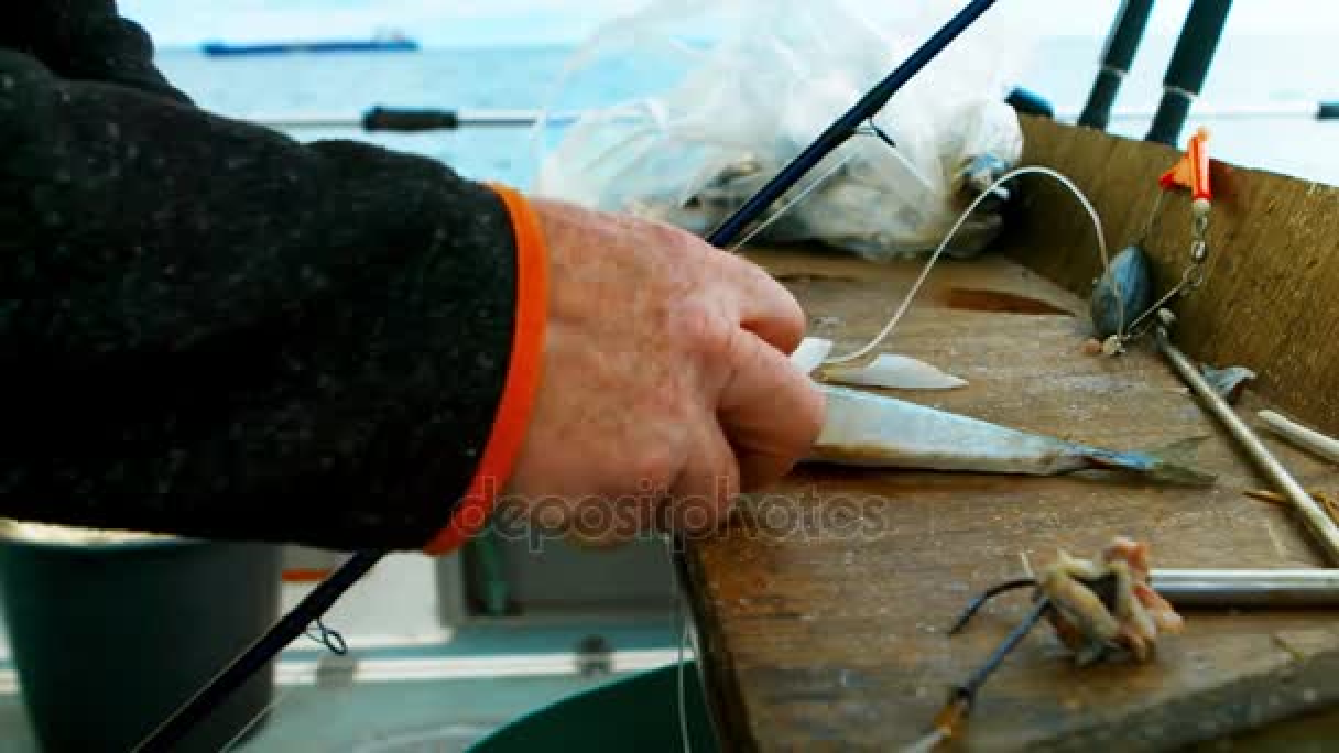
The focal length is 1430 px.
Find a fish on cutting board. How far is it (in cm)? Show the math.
Position in the image: (972, 443)
Edge pixels: (826, 426), (1210, 478)
Apparent size = sqrt((1210 - 826)**2 + (478 - 426)**2) = 388 px
True size ~ 15.2 cm
Distance from the camera = focal length * true size / apparent size = 1430 * 15.2 / 388 = 56.0 cm
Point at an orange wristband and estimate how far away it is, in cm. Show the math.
Position in the image: (516, 375)
Edge pixels: (450, 551), (534, 212)
Apparent size = sqrt((534 - 450)**2 + (551 - 212)**2) = 349 px
True size ~ 9.4 cm
Distance from the camera = focal length * true size / apparent size = 1430 * 9.4 / 349 = 38.5 cm
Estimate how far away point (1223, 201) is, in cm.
70.9
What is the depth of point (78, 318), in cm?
34.7
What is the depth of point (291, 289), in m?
0.362
